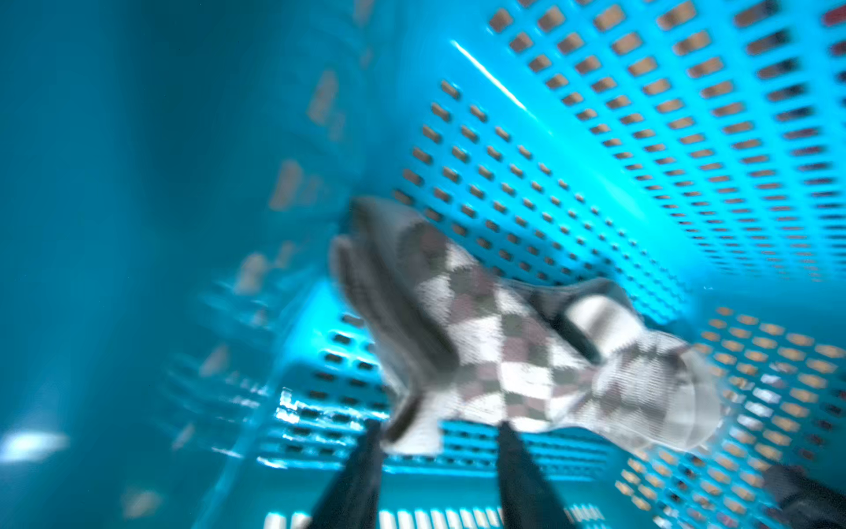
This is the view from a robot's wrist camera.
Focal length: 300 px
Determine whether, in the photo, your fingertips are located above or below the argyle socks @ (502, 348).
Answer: below
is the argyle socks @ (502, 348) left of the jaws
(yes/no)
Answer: no
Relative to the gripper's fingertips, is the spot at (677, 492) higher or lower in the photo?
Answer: lower
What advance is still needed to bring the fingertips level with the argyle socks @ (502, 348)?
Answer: ~44 mm
